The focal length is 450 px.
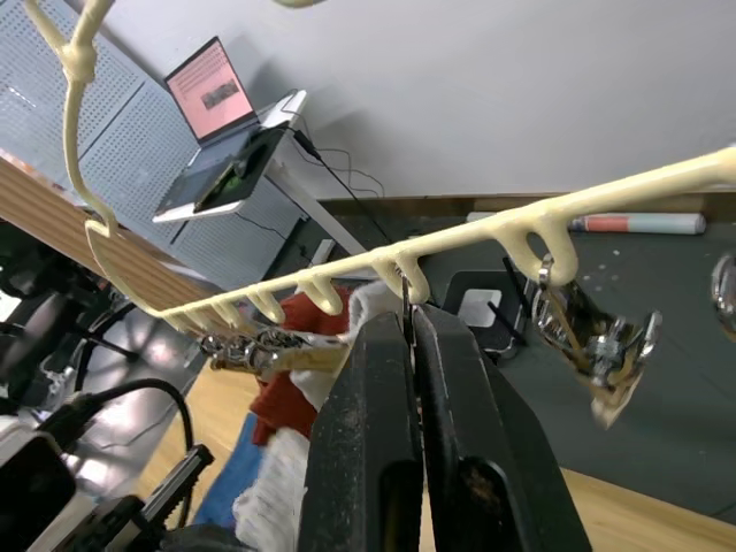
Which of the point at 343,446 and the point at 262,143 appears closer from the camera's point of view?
the point at 343,446

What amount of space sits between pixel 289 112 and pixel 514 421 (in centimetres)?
117.6

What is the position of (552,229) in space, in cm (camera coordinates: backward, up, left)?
(-8.6, 0.8, -3.5)

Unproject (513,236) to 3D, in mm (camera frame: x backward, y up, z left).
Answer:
(-91, 7, -29)

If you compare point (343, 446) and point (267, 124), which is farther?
point (267, 124)

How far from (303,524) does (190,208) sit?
125.6cm

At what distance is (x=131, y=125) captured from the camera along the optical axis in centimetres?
159.4

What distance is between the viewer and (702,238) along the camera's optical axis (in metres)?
1.003

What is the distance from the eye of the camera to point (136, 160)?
1624 millimetres

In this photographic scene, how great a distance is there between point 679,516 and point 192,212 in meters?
1.156

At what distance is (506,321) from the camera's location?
105.1 centimetres

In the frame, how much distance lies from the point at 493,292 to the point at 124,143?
1.375 metres

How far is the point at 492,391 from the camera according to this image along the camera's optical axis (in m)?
0.068

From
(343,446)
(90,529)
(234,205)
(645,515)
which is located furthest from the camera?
(234,205)

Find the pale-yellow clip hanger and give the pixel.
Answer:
[644,188]

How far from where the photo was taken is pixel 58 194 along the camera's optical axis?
44.2cm

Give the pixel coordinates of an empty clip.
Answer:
(598, 345)

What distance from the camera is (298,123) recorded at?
1156 millimetres

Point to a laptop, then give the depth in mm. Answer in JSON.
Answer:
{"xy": [217, 93], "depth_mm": 1275}

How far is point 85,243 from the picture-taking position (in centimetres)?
45.7
